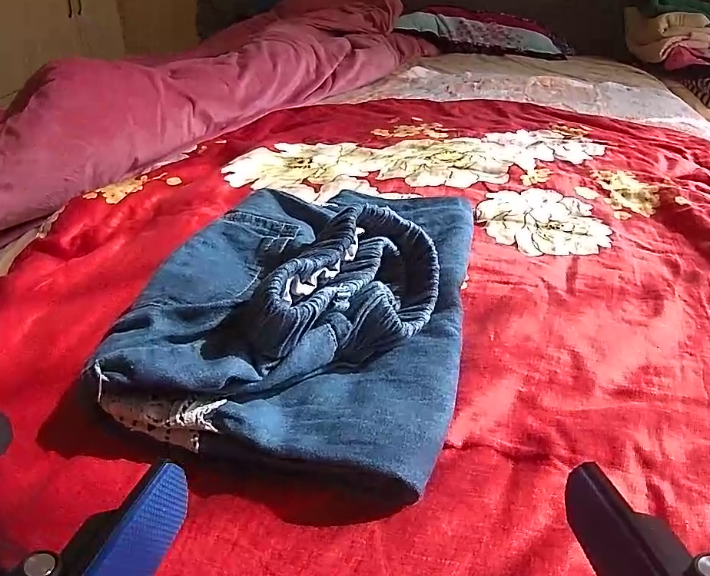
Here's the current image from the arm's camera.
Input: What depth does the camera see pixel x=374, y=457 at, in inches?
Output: 6.7 in
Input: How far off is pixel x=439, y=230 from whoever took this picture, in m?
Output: 0.312 m
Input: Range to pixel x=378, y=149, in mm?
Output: 520 mm
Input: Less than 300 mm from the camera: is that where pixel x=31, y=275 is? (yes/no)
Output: no
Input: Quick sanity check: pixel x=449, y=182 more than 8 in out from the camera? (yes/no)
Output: yes
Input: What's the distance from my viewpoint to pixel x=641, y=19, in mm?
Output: 1386 mm
